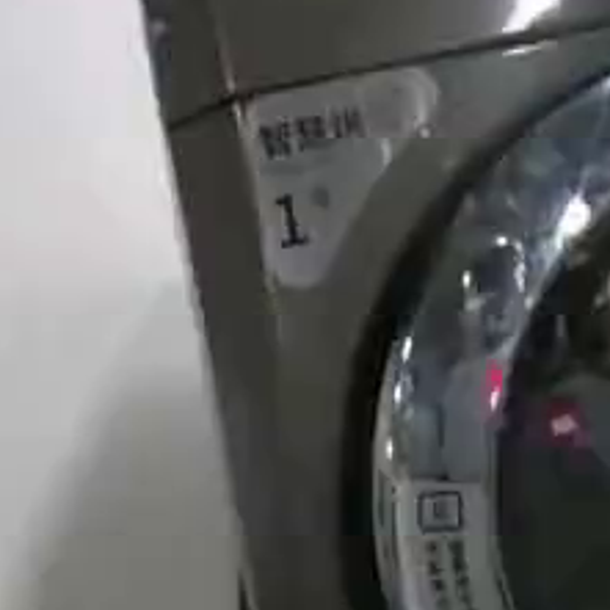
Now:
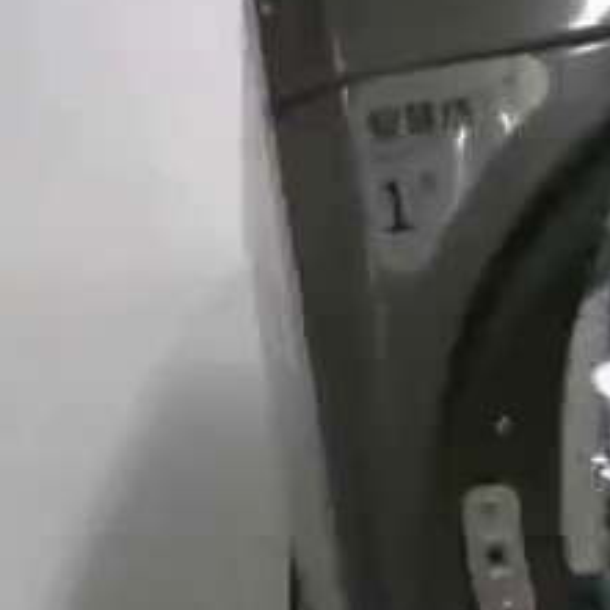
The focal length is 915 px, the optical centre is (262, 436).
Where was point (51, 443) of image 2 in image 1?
out of view
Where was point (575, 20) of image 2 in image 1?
[462, 34]
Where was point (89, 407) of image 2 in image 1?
[32, 424]
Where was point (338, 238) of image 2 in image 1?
[236, 255]
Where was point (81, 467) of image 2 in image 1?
[26, 486]
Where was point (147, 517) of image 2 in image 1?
[94, 533]
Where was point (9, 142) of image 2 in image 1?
out of view
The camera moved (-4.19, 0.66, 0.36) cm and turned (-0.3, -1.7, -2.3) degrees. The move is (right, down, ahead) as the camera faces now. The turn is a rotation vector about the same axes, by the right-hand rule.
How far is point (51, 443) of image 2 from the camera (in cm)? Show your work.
Same point in image 1: out of view, so can't triangulate
Estimated depth ≈ 133.3 cm
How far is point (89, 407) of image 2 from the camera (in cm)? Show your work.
Same point in image 1: (32, 424)
Lens distortion: small
Without the rotation = (32, 424) rotated by (0.3, 1.7, 2.3) degrees = (61, 411)
Disparity in x = 61 - 89 = -28 px
Pixels from centre = 61 - 262 = -201 px
Depth = (focal length · move right - pixels from centre · move ahead) / disparity = (915 · (-4.19) - (-201) · 0.36) / (-28) = (-3833.85 - (-72.36)) / (-28) = -3761.49 / (-28) = 134.3 cm
